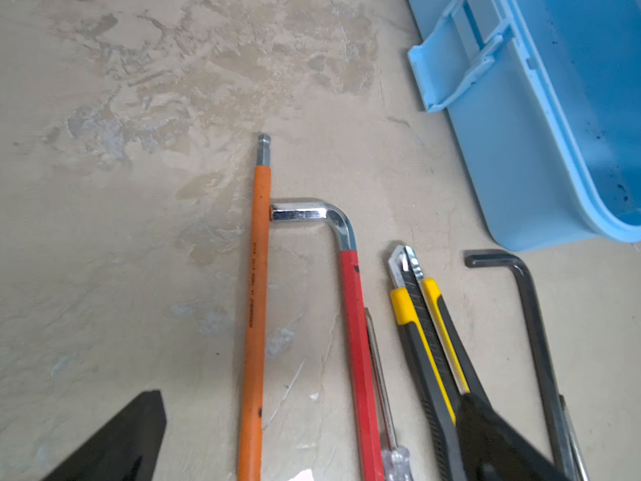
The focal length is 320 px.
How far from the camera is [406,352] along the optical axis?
0.194m

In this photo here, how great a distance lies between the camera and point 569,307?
0.749 ft

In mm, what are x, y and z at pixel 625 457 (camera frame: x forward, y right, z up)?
(213, 192, -128)

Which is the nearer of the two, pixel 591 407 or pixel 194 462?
pixel 194 462

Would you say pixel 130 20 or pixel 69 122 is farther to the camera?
pixel 130 20

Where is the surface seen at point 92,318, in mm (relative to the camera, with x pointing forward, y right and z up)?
(160, -118, -38)

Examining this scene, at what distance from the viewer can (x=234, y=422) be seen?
0.541 feet

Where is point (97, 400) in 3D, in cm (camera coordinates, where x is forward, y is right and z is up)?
(15.3, -11.0, -7.3)

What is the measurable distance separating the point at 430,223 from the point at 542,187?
0.064 metres

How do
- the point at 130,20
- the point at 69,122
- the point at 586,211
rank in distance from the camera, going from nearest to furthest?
1. the point at 586,211
2. the point at 69,122
3. the point at 130,20

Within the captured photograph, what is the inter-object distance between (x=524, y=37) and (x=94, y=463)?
0.238m

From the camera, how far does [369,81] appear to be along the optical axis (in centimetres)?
23.2

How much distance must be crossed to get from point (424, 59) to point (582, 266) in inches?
7.16

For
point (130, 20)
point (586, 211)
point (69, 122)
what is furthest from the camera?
point (130, 20)

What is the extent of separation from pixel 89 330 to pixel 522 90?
0.847 ft

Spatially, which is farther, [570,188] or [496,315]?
[496,315]

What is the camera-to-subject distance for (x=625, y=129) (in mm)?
256

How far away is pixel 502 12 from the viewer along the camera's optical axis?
0.172 meters

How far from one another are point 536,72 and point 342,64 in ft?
0.400

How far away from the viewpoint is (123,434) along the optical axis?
7.6cm

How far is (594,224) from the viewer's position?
154 mm

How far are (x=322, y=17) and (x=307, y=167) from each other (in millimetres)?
117

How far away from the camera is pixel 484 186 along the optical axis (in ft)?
0.709
